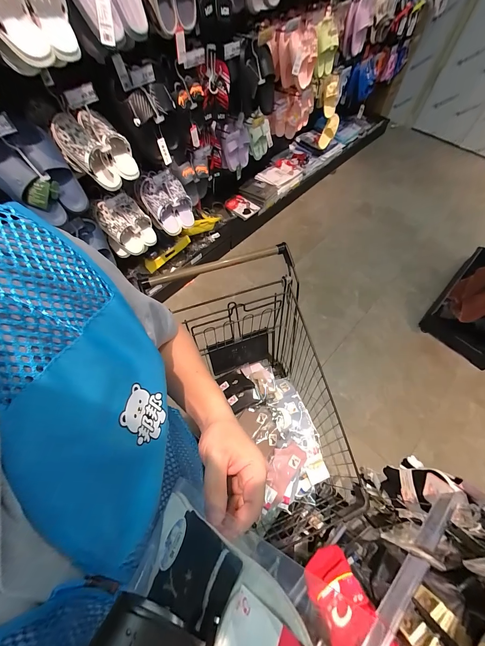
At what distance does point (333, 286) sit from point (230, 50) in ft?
4.151

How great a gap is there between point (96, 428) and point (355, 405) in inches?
53.90

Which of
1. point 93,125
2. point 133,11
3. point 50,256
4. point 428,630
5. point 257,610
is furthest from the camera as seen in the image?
point 93,125

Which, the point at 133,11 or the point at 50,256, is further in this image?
the point at 133,11

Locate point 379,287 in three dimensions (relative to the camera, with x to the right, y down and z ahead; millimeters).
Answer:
(864, -223, 1632)

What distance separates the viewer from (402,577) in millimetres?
392

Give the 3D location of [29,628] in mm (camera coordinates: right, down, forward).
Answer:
(-159, 228, 193)

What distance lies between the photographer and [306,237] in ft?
6.513

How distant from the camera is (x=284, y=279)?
2.611 feet

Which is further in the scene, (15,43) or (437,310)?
(437,310)

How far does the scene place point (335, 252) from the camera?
6.209 feet

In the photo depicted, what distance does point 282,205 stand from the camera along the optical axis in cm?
188.5

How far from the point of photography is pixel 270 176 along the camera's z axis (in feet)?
5.955

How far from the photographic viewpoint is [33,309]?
0.648 feet

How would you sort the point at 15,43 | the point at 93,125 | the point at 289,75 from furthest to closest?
the point at 289,75, the point at 93,125, the point at 15,43

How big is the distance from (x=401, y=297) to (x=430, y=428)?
0.739 metres

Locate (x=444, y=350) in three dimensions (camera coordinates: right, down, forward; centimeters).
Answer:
(110.3, 15.0, 141.7)

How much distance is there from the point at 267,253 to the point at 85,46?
808 millimetres

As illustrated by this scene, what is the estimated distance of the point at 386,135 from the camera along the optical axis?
84.59 inches

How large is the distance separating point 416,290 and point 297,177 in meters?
1.107

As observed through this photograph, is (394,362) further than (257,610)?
Yes

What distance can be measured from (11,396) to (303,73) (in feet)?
5.989

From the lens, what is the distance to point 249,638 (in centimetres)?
16.3
